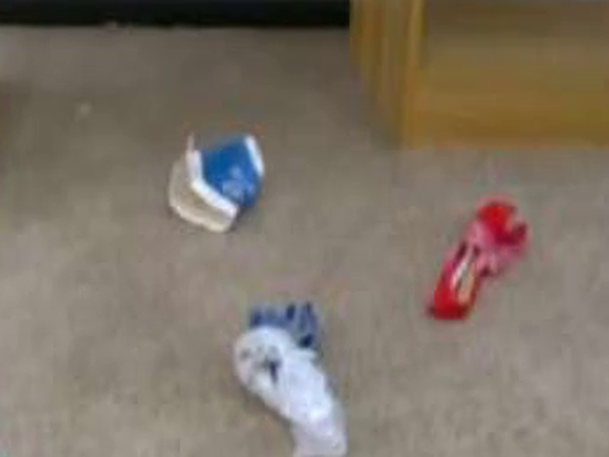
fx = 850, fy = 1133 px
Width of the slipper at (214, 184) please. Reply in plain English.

Maybe 4.5in.

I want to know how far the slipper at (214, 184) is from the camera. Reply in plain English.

It's roughly 41.4in from the lens.

